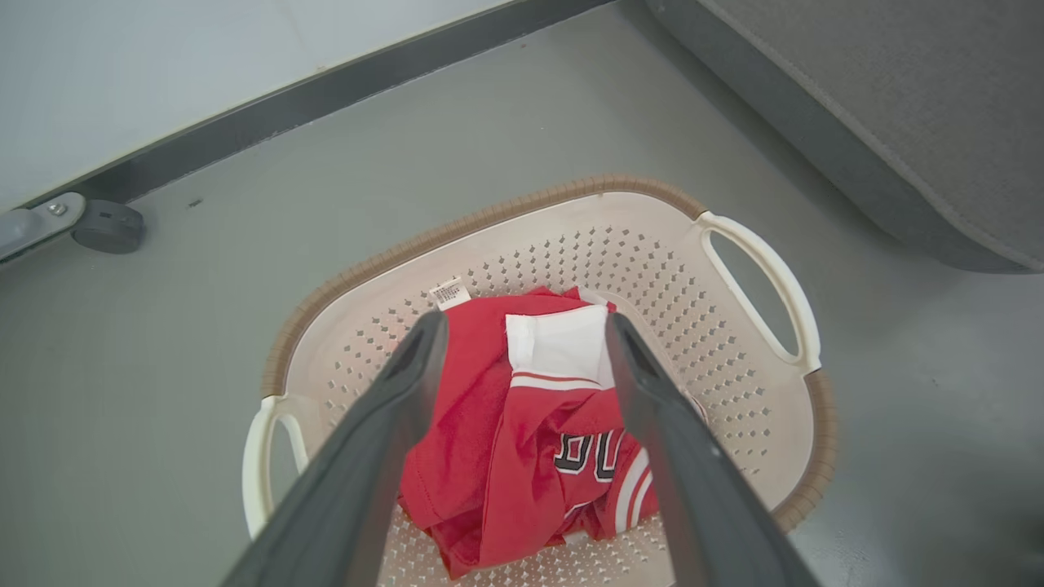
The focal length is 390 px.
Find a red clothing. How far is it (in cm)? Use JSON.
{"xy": [527, 467], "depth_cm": 25.1}
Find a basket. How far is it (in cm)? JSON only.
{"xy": [607, 233], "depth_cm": 30.1}
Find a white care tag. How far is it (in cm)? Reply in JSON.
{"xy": [451, 294], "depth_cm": 29.8}
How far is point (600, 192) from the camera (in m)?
0.266
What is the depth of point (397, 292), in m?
0.262
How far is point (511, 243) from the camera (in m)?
0.281
